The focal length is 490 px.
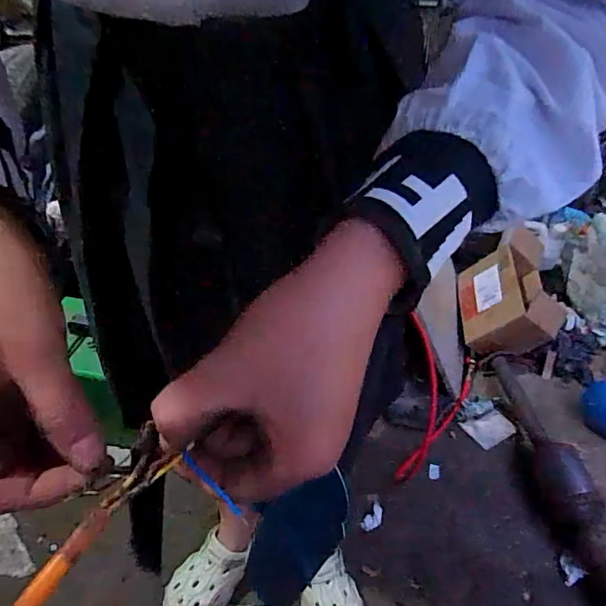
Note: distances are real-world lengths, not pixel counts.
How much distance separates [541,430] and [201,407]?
119.9cm

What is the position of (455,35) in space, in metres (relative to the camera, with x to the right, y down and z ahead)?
(0.071, -0.119, 0.243)

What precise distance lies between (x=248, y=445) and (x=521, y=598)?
3.246 ft

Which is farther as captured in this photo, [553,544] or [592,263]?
[592,263]

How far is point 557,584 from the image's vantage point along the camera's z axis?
905mm

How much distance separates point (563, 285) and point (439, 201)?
1.522m

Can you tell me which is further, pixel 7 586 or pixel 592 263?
pixel 592 263

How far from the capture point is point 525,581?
3.009ft

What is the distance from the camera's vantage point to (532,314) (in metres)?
1.233

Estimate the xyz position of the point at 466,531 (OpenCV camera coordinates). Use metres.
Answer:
(0.373, 0.520, 1.021)

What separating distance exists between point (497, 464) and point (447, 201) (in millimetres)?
1109

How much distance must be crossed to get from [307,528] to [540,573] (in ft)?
1.669

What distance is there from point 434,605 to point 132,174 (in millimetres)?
956

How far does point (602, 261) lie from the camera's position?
1347 millimetres

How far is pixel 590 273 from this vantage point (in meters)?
1.393

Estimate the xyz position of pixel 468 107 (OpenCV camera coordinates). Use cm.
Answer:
(7.0, -8.0, 21.7)

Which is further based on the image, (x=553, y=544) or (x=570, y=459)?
(x=570, y=459)

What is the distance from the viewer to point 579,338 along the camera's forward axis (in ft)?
4.654

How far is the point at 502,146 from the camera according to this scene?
209mm

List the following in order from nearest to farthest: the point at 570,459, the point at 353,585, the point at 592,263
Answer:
the point at 353,585 < the point at 570,459 < the point at 592,263

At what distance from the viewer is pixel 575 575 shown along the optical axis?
2.938 ft

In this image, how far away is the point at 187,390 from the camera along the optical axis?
0.193 meters

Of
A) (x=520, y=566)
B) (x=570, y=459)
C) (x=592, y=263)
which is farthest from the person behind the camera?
(x=592, y=263)
